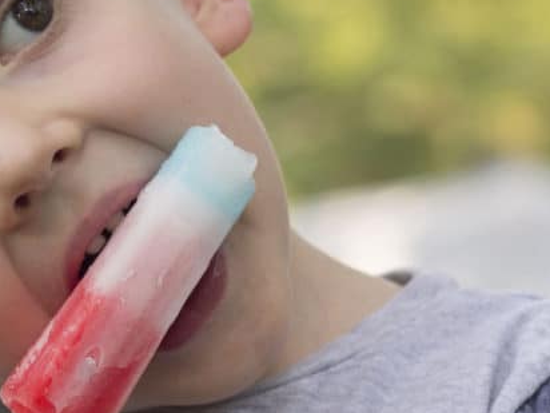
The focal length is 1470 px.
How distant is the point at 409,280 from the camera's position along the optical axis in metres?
2.34

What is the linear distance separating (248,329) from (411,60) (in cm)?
1761

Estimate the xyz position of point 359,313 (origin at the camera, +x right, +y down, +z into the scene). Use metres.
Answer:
(0.13, 0.16, 2.21)

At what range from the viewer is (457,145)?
20315mm

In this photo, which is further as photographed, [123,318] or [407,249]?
[407,249]

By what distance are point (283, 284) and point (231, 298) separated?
0.32 feet

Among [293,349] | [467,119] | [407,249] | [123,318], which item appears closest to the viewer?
[123,318]

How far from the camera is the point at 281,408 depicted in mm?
2079

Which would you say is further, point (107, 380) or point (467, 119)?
point (467, 119)

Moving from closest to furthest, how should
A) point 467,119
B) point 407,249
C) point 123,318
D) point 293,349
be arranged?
point 123,318 → point 293,349 → point 407,249 → point 467,119

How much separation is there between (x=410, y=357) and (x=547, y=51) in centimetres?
1705

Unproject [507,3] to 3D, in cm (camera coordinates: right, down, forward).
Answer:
(306, -267, 1952)

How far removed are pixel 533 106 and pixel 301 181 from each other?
4.74 m

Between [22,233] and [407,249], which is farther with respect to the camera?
[407,249]

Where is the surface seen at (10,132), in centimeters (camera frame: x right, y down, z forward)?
(-32, -9, 178)

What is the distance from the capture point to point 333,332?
85.6 inches

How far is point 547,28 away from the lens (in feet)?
61.9

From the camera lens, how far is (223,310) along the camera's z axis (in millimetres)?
1946

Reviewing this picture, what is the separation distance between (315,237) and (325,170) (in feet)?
34.8

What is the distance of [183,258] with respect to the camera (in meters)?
1.77

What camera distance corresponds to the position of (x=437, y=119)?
799 inches

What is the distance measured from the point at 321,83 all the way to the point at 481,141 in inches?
128

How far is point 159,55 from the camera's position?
1961mm
